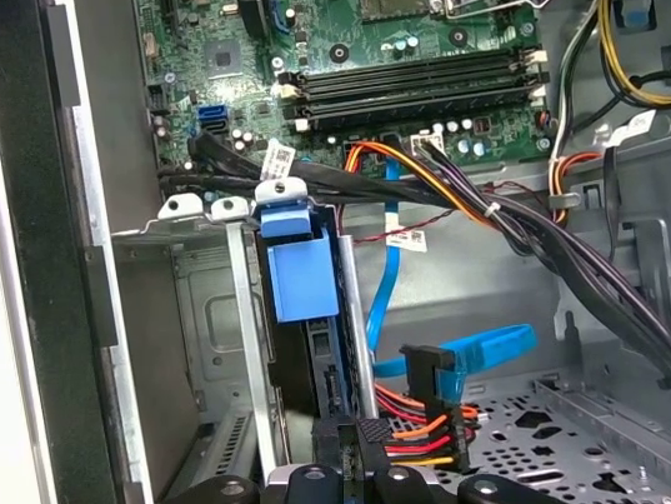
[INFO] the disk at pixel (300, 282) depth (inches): 6.5
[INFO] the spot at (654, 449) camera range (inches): 8.5
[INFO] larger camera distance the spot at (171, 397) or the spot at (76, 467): spot at (171, 397)
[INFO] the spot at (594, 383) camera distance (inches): 12.3
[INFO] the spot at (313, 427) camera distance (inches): 6.3
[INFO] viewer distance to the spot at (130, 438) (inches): 6.1
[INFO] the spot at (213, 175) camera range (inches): 10.1
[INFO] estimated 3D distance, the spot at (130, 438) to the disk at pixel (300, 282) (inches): 2.9
